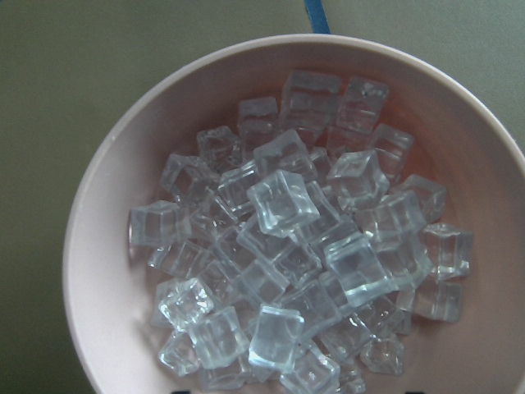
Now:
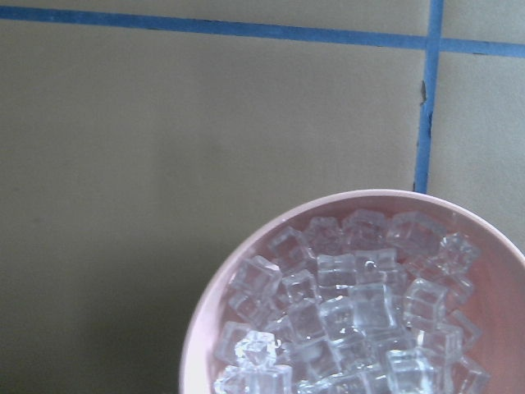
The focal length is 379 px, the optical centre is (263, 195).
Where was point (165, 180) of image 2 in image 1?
[57, 164]
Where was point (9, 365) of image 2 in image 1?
out of view
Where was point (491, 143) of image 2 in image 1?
out of view
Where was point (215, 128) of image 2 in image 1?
[84, 88]
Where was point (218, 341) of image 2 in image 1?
[153, 307]
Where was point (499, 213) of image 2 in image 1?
[436, 50]
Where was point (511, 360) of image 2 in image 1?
[483, 204]
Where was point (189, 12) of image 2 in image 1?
out of view
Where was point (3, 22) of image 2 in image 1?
out of view
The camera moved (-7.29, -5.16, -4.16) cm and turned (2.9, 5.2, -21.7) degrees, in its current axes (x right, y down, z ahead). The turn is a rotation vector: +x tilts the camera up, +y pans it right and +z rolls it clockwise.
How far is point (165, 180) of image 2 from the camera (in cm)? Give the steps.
Match in image 1: (57, 164)
Lens distortion: small
With the camera's turn undone = (57, 164) rotated by (-2.9, -5.2, 21.7) degrees = (37, 98)
Shift in x = 37 - 165 = -128 px
Pixels from centre = 37 - 263 = -226 px
Depth = (focal length * move right - pixels from centre * move ahead) / shift = (379 * (-7.29) - (-226) * (-4.16)) / (-128) = (-2762.91 - 940.16) / (-128) = -3703.07 / (-128) = 28.9 cm
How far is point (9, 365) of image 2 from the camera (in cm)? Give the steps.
Match in image 1: out of view, so can't triangulate
Depth by eye: about 29.1 cm
